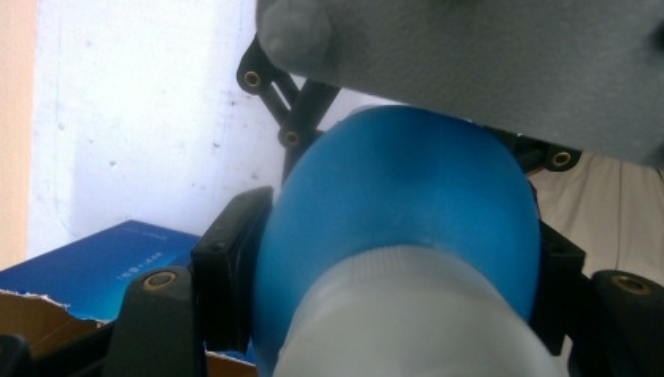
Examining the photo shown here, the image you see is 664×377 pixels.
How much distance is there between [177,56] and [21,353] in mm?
343

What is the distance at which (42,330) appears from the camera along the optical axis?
311mm

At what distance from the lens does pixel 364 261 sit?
6.1 cm

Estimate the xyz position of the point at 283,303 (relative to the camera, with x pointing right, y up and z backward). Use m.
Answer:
(-0.010, -0.024, -0.073)

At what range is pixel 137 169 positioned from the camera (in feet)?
1.193

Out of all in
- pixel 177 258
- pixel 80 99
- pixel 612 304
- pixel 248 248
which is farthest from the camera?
pixel 80 99

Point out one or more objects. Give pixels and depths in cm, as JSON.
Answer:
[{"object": "box", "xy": [99, 263], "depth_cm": 28.4}]

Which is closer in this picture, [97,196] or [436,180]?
[436,180]

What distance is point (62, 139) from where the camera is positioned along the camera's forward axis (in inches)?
14.33

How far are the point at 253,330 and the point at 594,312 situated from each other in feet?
0.232

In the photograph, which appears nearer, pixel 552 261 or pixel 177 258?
pixel 552 261

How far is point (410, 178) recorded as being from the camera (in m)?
0.070

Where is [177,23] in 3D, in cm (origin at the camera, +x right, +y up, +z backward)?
(-15.2, 16.2, -33.7)

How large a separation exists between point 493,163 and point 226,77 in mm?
319

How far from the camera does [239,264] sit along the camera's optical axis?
77mm

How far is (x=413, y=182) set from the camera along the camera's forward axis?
0.070m

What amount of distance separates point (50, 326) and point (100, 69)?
0.252 meters

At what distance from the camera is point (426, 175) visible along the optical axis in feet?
0.230
